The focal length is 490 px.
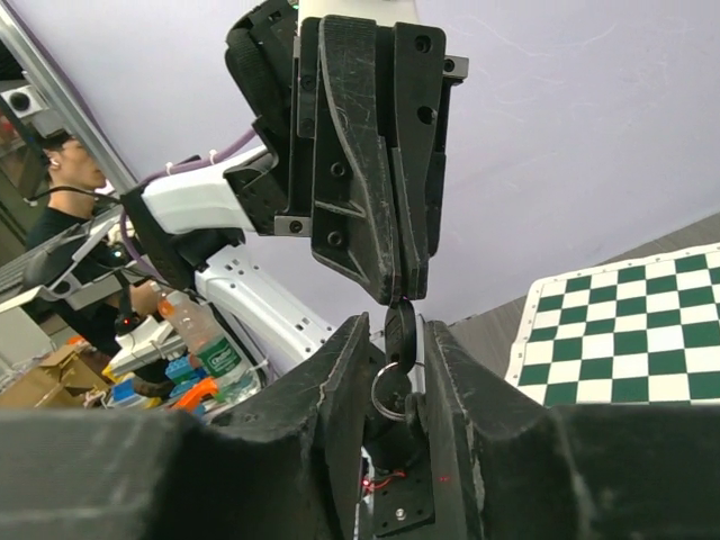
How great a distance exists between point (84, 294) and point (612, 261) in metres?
0.858

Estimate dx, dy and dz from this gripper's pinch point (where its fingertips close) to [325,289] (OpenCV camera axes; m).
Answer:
(-0.066, 0.016, 0.689)

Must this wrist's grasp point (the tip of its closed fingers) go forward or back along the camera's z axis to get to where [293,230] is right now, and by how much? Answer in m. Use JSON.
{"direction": "forward", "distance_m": 0.081}

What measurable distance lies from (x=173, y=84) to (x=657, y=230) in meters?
0.785

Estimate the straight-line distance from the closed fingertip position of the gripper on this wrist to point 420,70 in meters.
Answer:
0.109

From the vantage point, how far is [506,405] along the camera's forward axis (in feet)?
0.254

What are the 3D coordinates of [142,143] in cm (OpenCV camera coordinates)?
(-32.2, -18.9, 75.3)

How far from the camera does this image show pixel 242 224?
16.42 inches

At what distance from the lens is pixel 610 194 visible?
0.745m

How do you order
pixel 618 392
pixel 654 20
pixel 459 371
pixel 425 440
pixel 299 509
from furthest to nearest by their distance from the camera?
1. pixel 654 20
2. pixel 425 440
3. pixel 618 392
4. pixel 459 371
5. pixel 299 509

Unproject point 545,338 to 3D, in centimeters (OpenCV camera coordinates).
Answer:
(24.8, 9.1, 63.0)

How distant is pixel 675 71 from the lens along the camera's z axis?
2.173 feet

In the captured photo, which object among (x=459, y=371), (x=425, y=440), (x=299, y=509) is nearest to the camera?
(x=299, y=509)

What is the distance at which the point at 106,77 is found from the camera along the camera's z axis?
0.716 m

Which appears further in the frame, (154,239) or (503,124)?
(503,124)

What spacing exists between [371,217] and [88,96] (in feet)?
2.381

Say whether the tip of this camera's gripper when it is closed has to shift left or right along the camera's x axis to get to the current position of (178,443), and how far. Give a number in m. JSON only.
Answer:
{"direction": "left", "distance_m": 0.022}

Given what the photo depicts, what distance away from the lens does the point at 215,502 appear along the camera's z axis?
0.039m

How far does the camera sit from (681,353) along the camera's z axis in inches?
19.45

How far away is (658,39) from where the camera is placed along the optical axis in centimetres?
64.7

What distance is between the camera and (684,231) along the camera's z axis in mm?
671

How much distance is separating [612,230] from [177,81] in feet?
2.321

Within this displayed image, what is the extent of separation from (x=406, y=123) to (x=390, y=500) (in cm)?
45.4

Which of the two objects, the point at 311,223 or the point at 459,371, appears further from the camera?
the point at 311,223

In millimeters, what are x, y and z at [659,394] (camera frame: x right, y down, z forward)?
(304, 126, 466)

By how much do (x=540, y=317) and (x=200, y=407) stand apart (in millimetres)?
639

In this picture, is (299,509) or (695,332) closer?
(299,509)
